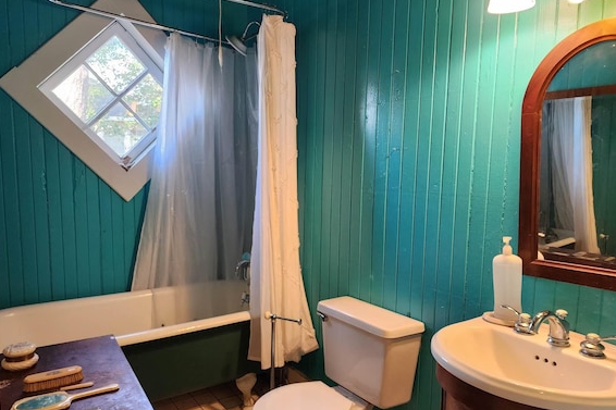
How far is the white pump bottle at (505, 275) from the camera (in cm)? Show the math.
Edge pixels: (507, 236), (507, 323)
Physical size across the line of sight ≈ 31.0 cm
Size in the image = 323 − 236 = 87 px
Focal length ≈ 470 px
Depth = focal length × physical size ÷ size in the image = 470 × 31.0 ÷ 87 = 167.5 cm
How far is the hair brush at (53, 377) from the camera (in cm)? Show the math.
Edge pixels: (23, 386), (83, 373)
Physical size across the line of sight ≈ 19.6 cm
Size in the image = √((83 − 23)² + (386 − 373)²) = 61 px
Depth = focal length × physical size ÷ size in the image = 470 × 19.6 ÷ 61 = 151.0 cm
